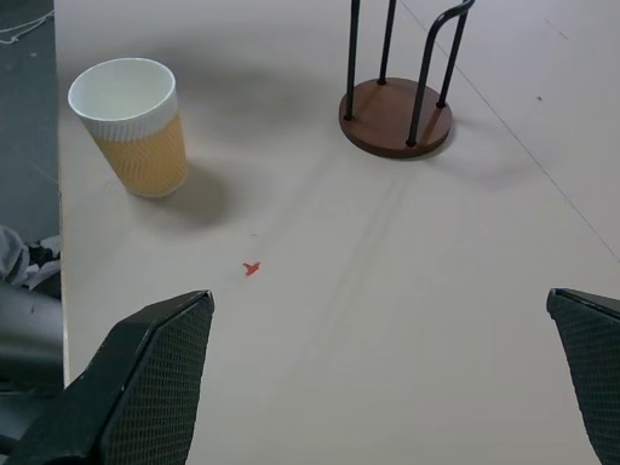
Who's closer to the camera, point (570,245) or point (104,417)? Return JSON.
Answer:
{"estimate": "point (104,417)"}
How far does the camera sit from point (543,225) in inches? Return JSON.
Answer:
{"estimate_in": 14.4}
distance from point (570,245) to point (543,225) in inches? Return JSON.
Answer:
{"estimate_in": 1.0}
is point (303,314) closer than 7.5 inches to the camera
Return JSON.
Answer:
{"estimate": false}
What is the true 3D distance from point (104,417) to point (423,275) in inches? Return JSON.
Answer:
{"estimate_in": 11.7}
